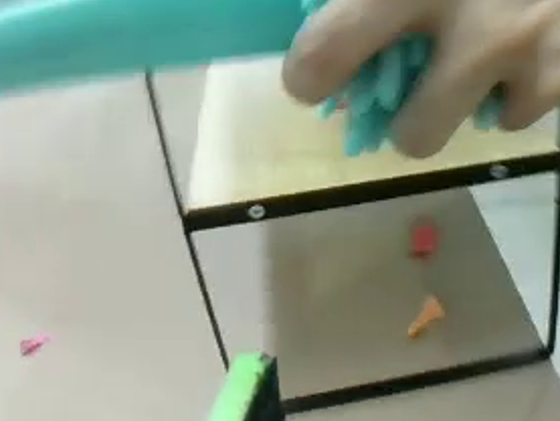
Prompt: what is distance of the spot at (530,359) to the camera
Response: Depth: 45.1 cm.

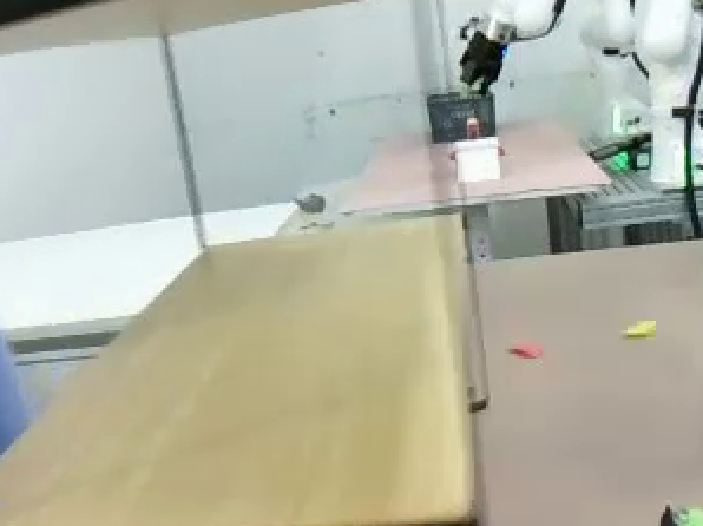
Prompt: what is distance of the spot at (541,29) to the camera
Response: Depth: 197.9 cm.

